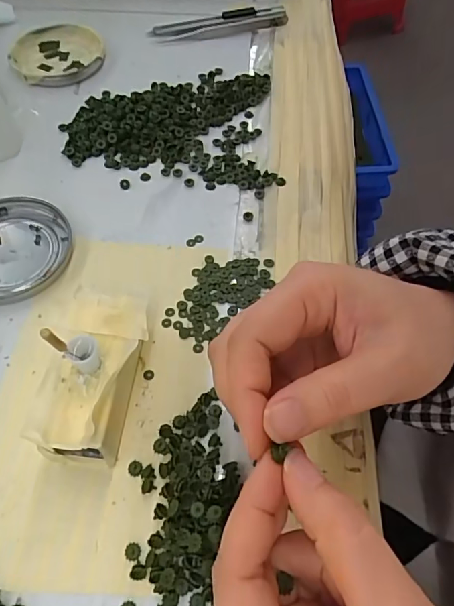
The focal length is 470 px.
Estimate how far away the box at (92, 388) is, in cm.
23.3
